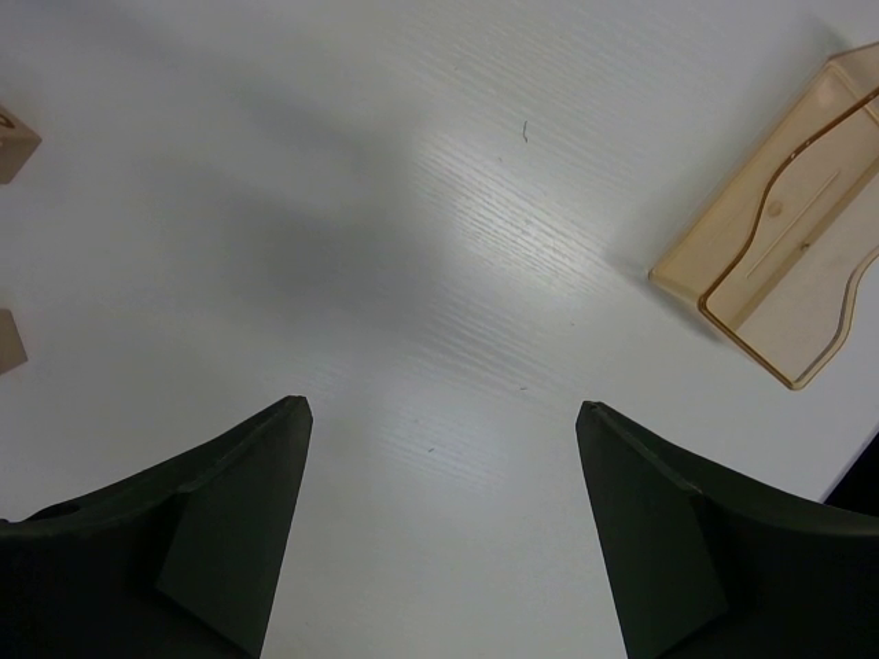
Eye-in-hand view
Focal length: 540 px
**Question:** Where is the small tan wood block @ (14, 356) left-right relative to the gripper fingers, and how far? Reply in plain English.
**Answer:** The left/right displacement of the small tan wood block @ (14, 356) relative to the tool tip is 22.4 centimeters to the left.

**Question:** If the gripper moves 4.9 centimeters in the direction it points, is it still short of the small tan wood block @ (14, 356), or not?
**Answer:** yes

